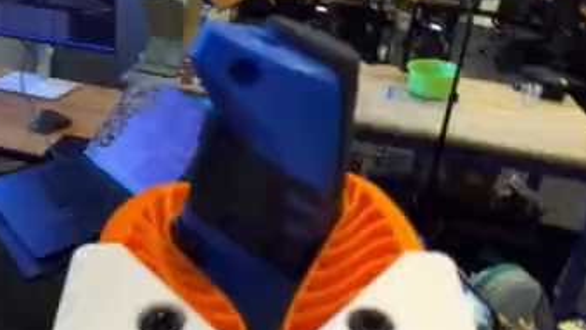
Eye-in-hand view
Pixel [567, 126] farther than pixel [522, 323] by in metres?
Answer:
1.22
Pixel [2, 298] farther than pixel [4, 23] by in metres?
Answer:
0.32
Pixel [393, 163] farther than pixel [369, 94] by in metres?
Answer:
0.60
